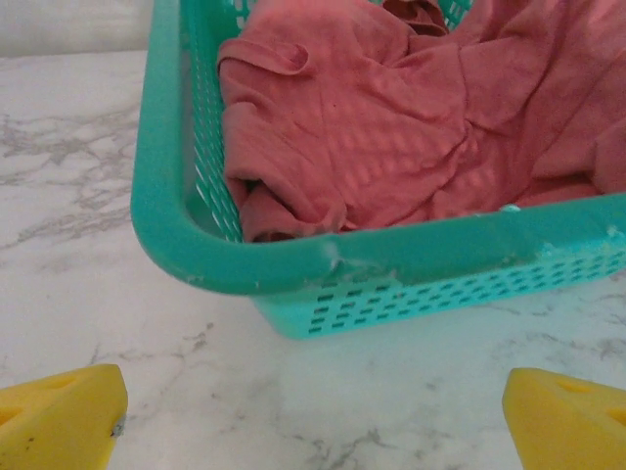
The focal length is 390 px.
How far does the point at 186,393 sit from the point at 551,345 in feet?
0.587

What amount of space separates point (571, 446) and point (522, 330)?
0.142 m

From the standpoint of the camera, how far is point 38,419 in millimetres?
66

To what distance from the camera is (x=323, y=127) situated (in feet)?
0.871

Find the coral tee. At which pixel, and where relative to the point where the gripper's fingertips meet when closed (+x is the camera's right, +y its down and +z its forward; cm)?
(391, 117), offset (5.5, -12.1, 17.9)

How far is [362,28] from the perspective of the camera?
29.4cm

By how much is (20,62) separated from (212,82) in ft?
0.947

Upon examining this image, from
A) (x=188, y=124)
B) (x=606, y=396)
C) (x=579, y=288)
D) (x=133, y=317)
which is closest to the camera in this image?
(x=606, y=396)

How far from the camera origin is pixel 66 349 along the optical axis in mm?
182

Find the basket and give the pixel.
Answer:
(292, 265)

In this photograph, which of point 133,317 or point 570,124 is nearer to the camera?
point 133,317

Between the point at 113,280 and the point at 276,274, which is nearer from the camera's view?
the point at 276,274

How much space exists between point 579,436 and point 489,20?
0.966 feet

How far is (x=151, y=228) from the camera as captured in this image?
0.096 meters

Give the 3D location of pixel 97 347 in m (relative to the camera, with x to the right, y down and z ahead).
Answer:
(-0.104, 0.052, 0.184)

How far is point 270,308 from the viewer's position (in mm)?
141

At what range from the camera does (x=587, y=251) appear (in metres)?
0.099

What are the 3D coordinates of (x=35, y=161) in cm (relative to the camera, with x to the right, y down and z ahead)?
(-20.1, -5.6, 27.6)

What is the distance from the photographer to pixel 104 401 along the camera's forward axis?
0.085 meters
